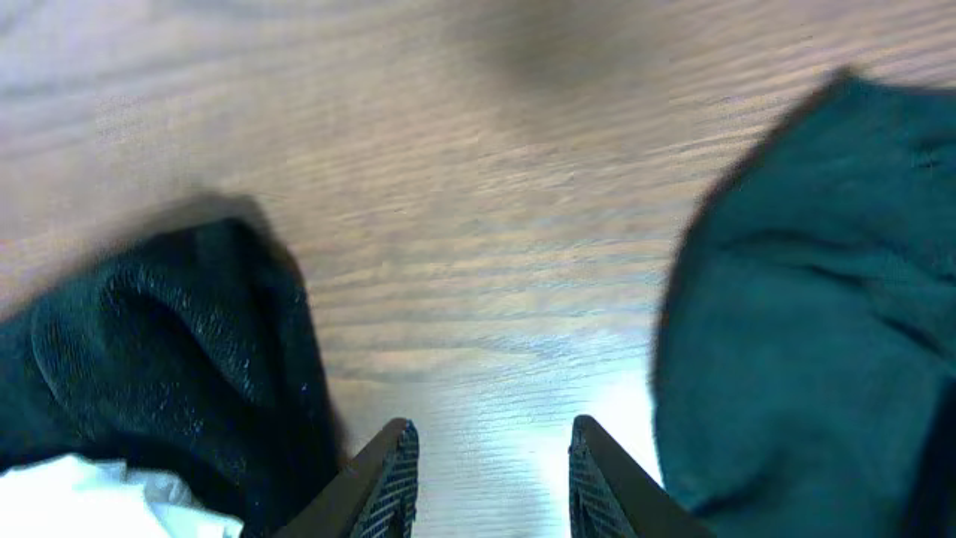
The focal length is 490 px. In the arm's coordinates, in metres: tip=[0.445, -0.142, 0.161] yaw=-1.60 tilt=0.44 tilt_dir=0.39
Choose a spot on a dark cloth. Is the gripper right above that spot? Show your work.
Dark cloth: pixel (804, 420)
Where the gripper would land: (539, 317)
Error right in the picture ≈ 0.129 m
Error up in the picture ≈ -0.045 m
Picture right, in the arm's axes = (cos(yaw), sin(yaw)) = (cos(-1.60), sin(-1.60)) = (-0.029, -1.000)
Picture up, in the arm's axes = (-sin(yaw), cos(yaw)) = (1.000, -0.029)
Move = error right × picture right + error up × picture up = 0.129 × (-0.029, -1.000) + (-0.045) × (1.000, -0.029) = (-0.049, -0.128) m
Target = tip + move = (0.445, -0.142) + (-0.049, -0.128) = (0.396, -0.270) m
Length of the move = √((-0.049)² + (-0.128)²) = 0.137 m
Lined up (within 0.02 m)? 0.137 ≥ 0.02, so no
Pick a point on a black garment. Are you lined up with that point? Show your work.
Black garment: pixel (160, 374)
Where the gripper would land: (539, 317)
Error right in the picture ≈ -0.179 m
Error up in the picture ≈ -0.026 m
Picture right, in the arm's axes = (cos(yaw), sin(yaw)) = (cos(-1.60), sin(-1.60)) = (-0.029, -1.000)
Picture up, in the arm's axes = (-sin(yaw), cos(yaw)) = (1.000, -0.029)
Move = error right × picture right + error up × picture up = -0.179 × (-0.029, -1.000) + (-0.026) × (1.000, -0.029) = (-0.021, 0.180) m
Target = tip + move = (0.445, -0.142) + (-0.021, 0.180) = (0.424, 0.038) m
Length of the move = √((-0.021)² + 0.180²) = 0.181 m
Lined up (within 0.02 m)? 0.181 ≥ 0.02, so no
